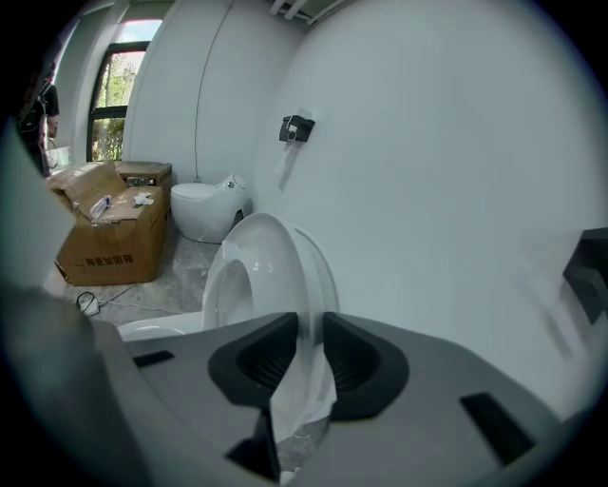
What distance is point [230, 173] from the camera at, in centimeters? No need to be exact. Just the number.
142
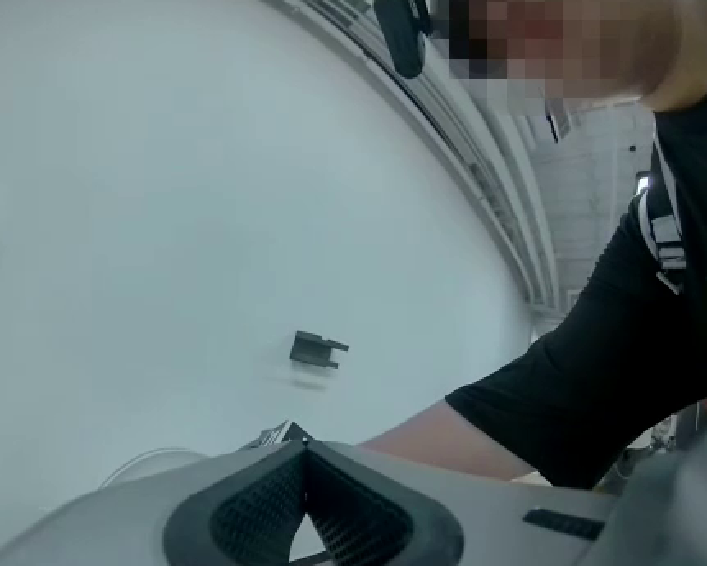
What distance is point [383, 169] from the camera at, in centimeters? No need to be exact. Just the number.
121
